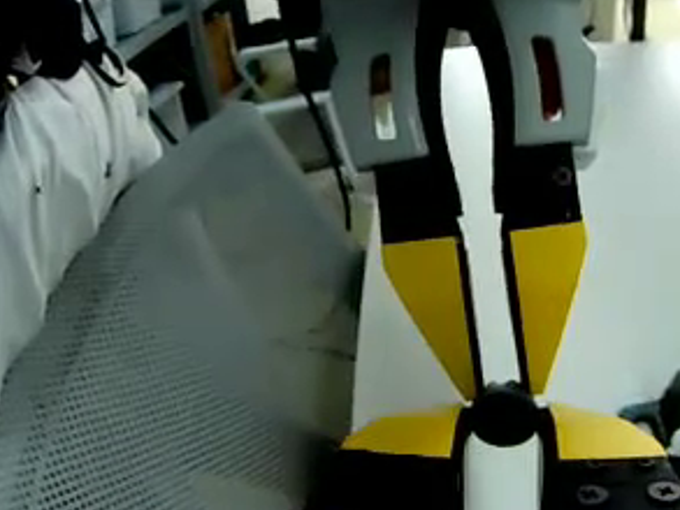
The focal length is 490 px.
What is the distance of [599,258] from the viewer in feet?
1.16

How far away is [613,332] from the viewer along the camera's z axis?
11.77 inches

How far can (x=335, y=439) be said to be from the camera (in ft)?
1.05

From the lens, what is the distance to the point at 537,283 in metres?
0.12

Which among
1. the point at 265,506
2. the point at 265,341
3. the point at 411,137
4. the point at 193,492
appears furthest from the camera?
the point at 265,341

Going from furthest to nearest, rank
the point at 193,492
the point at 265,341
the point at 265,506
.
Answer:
the point at 265,341 → the point at 265,506 → the point at 193,492

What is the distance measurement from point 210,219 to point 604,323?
280 millimetres

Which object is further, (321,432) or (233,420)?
(321,432)

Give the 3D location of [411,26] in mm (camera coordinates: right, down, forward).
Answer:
(19, -67, 134)

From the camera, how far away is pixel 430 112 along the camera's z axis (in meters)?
0.14

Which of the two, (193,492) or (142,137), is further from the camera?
(142,137)

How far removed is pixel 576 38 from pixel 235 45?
8.863ft

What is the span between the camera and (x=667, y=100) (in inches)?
20.36

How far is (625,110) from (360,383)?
473 millimetres

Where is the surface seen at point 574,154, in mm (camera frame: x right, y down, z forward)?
(65, -28, 124)

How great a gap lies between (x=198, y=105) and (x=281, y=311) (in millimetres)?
2062

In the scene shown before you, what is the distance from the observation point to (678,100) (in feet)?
1.68

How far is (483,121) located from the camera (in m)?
0.55

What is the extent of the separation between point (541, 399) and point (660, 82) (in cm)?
54.5

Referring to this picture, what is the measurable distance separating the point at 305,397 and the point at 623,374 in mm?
208

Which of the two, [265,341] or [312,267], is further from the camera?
[312,267]

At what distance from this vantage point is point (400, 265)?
0.13 metres

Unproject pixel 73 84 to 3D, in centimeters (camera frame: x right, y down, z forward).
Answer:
(-13.9, -7.4, 21.1)
